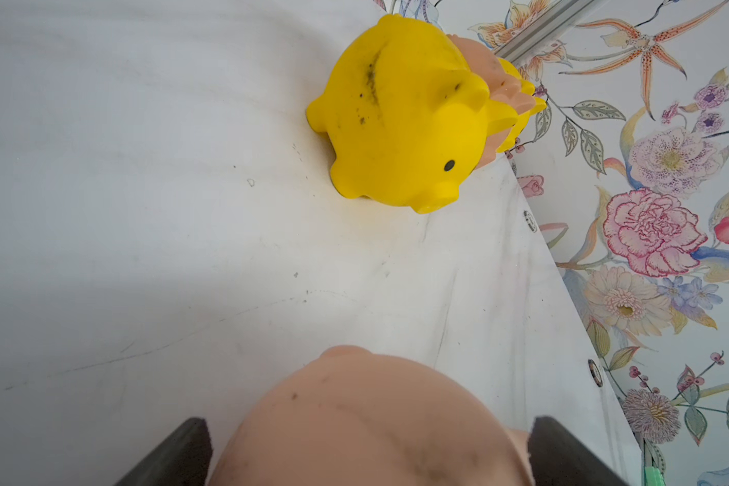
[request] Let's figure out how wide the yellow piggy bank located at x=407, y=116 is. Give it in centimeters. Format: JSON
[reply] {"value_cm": 10.4}
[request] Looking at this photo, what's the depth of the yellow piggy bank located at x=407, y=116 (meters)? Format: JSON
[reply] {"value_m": 0.188}
